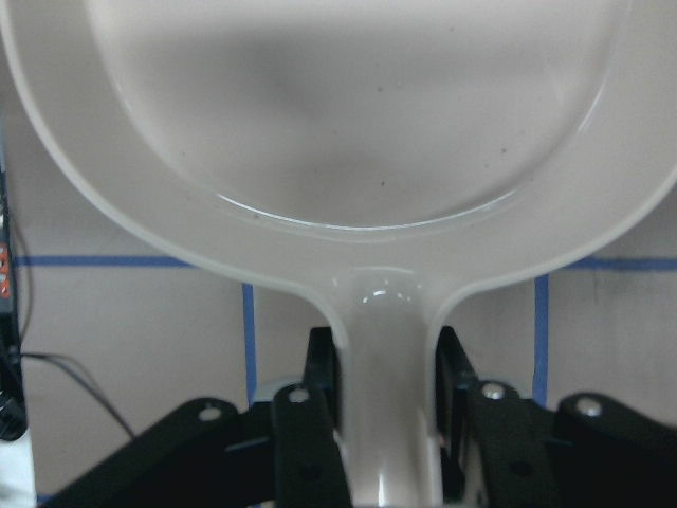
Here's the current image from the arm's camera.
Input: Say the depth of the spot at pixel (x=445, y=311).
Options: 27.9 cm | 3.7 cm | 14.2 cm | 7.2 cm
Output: 14.2 cm
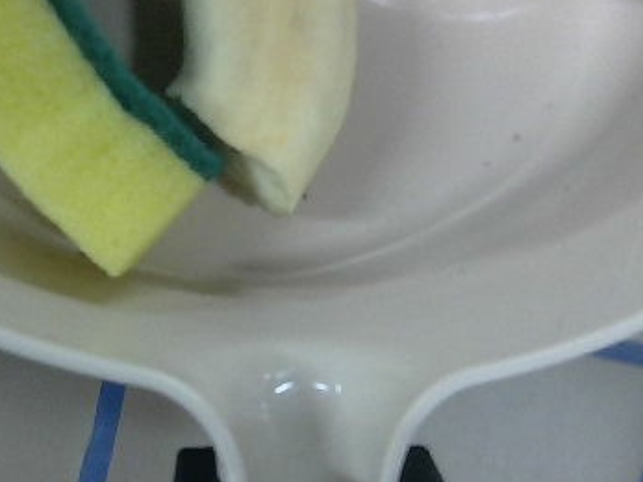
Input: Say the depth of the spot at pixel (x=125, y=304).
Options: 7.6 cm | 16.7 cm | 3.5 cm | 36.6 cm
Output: 16.7 cm
